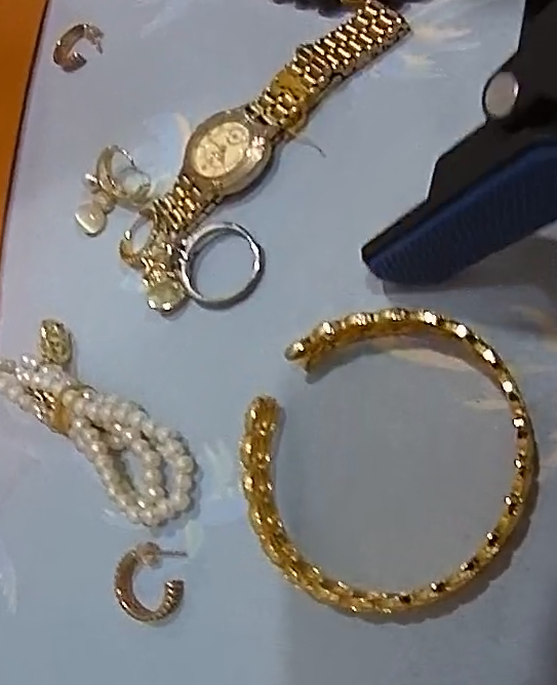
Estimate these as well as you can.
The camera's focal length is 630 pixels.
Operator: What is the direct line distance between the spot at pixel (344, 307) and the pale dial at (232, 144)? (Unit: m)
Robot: 0.049
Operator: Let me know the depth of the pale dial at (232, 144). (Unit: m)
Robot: 0.146
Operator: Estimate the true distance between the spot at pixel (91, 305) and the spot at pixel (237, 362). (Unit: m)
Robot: 0.050
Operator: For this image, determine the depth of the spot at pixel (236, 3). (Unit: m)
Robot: 0.164
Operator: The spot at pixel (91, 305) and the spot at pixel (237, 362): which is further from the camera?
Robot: spot at pixel (91, 305)
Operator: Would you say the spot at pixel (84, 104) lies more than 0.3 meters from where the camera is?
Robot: No.
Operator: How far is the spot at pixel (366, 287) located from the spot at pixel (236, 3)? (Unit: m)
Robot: 0.098
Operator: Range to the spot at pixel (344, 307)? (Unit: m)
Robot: 0.131
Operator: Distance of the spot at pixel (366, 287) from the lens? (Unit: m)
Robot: 0.130
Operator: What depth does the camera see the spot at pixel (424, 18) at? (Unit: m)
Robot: 0.137
